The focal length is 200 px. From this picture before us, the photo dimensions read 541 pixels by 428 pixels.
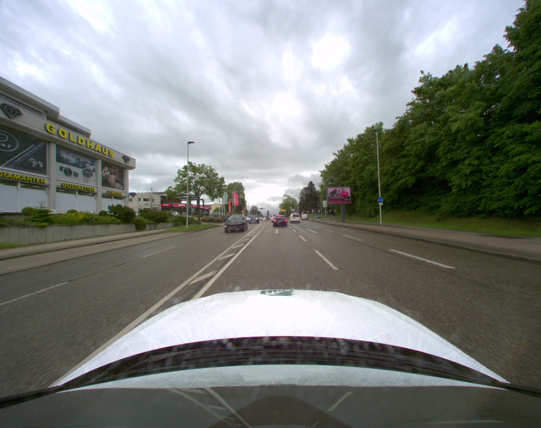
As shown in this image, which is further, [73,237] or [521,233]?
[73,237]

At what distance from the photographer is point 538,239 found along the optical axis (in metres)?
9.02

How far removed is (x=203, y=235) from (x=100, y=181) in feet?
62.3

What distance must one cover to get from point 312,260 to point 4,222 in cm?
1940

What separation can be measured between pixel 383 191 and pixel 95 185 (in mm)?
38020

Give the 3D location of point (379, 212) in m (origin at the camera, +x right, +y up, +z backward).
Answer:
(17.16, 0.00, -32.93)

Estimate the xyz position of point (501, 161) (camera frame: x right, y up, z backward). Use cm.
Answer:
(1543, 343, -1372)

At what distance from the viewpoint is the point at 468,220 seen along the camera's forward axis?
1663 centimetres

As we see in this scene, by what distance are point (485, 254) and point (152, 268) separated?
1128 centimetres

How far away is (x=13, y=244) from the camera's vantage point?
11.1 metres

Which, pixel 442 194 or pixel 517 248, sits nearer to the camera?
pixel 517 248

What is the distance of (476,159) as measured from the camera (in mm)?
15046

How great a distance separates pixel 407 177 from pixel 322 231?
411 inches

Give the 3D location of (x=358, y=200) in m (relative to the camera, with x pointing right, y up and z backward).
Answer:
(15.77, 2.24, -37.93)

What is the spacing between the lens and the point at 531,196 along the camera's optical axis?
453 inches

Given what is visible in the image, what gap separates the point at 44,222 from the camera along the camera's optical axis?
14.7 m

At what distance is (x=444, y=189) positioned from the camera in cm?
1992

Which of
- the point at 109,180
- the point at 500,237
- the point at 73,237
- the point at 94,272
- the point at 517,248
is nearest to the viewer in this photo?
the point at 94,272

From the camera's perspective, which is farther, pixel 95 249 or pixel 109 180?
pixel 109 180

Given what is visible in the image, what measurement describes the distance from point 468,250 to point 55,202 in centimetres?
3185

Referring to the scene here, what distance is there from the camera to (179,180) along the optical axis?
25.9 metres

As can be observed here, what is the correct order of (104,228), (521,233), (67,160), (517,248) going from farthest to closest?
1. (67,160)
2. (104,228)
3. (521,233)
4. (517,248)

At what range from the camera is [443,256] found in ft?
22.9
